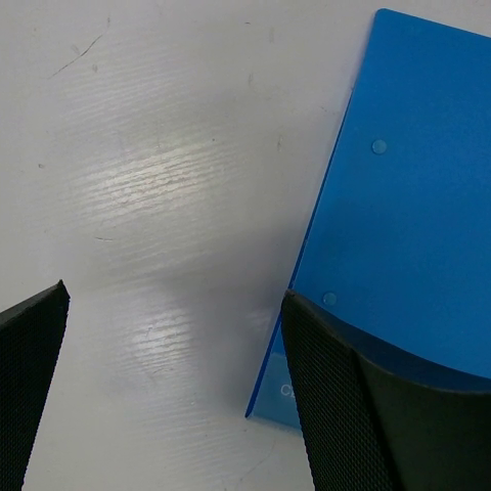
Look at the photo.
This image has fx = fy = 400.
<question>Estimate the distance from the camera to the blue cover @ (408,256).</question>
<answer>0.220 m</answer>
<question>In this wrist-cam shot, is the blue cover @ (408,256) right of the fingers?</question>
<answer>Yes</answer>
